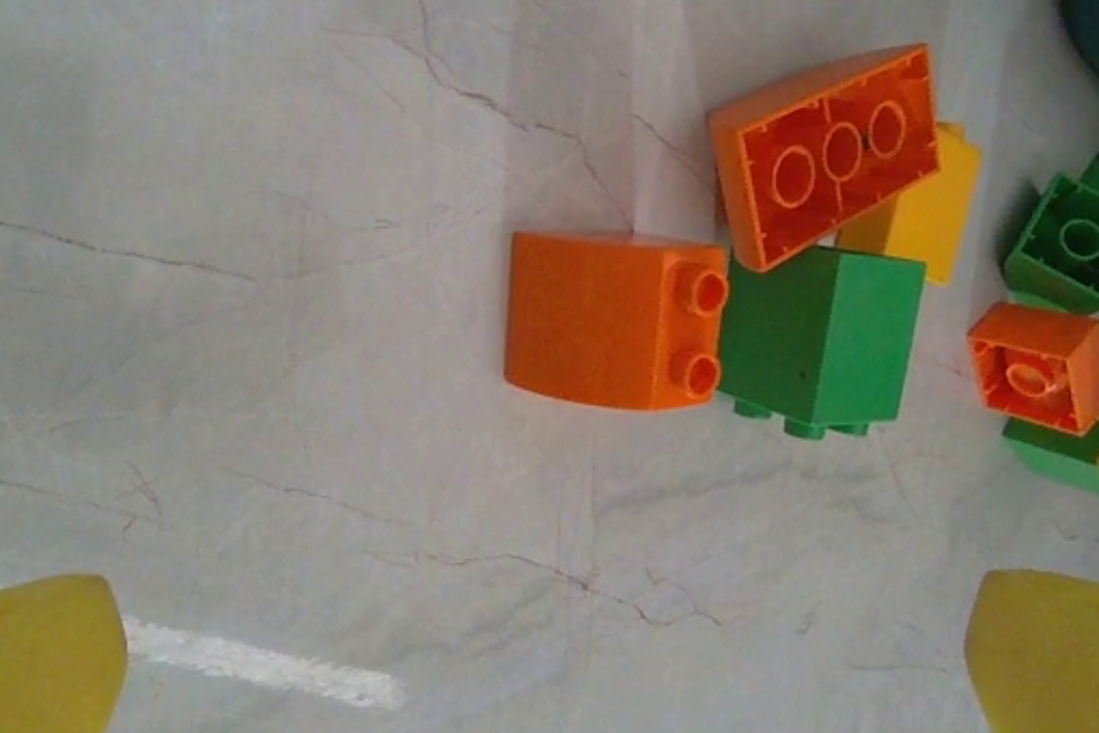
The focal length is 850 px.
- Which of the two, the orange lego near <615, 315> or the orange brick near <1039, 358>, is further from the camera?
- The orange brick.
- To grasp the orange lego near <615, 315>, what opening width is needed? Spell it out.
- Four centimetres.
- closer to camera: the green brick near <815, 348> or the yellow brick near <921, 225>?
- The green brick.
